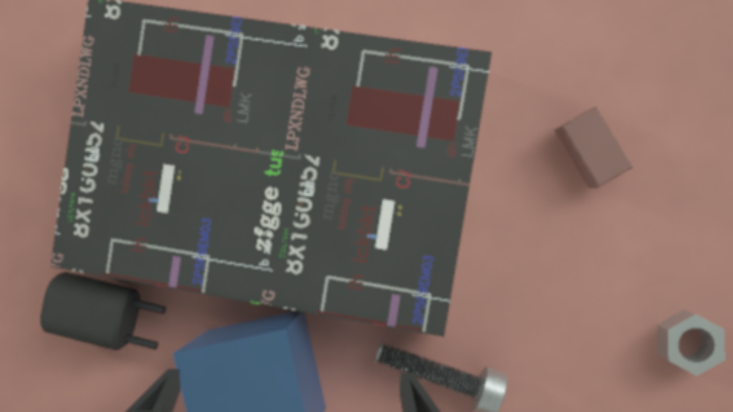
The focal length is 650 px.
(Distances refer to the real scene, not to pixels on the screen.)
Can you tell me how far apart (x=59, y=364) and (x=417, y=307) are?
0.657ft

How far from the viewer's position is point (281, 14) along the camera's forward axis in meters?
0.337

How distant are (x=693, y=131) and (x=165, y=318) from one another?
28.6 centimetres

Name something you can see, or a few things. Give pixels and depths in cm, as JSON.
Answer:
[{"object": "book", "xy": [270, 162], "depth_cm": 30.5}, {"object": "nut", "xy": [707, 347], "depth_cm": 32.0}, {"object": "charger", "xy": [94, 312], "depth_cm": 31.7}, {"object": "block", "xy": [250, 389], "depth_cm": 28.6}, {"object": "bolt", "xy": [476, 386], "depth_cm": 31.8}]

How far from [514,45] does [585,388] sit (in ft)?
0.580

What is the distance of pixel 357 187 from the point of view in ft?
0.993

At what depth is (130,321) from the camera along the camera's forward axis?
331 millimetres

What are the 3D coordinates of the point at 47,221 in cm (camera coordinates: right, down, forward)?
(-17.4, 0.8, 34.5)

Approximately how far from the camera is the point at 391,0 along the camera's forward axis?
334 mm

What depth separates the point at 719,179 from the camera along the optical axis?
32.6 centimetres

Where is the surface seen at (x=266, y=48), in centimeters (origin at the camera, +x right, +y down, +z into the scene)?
(-4.7, -7.4, 30.4)

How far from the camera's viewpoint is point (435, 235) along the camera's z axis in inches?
11.85

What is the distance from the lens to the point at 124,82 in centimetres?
30.8

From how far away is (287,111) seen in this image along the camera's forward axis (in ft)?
0.998

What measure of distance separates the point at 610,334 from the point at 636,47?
0.144m
